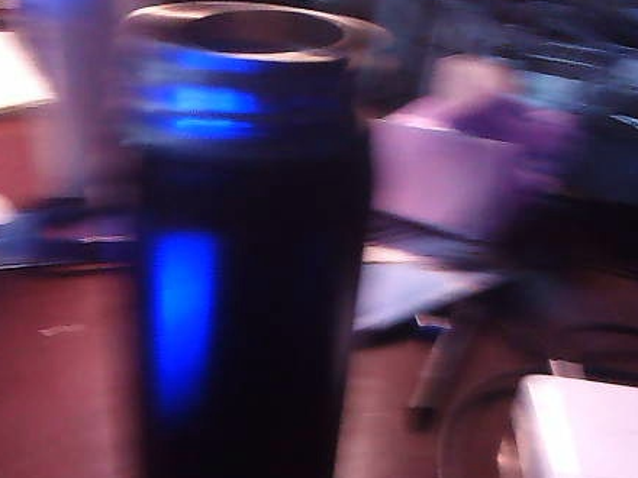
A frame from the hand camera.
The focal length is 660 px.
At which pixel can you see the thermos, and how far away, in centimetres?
[242, 315], 14.1cm
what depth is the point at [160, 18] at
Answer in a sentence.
The camera sees the point at [160, 18] at a depth of 14.3cm.
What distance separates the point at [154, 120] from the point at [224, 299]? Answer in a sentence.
The actual distance between the point at [154, 120] and the point at [224, 299] is close to 4.0cm.
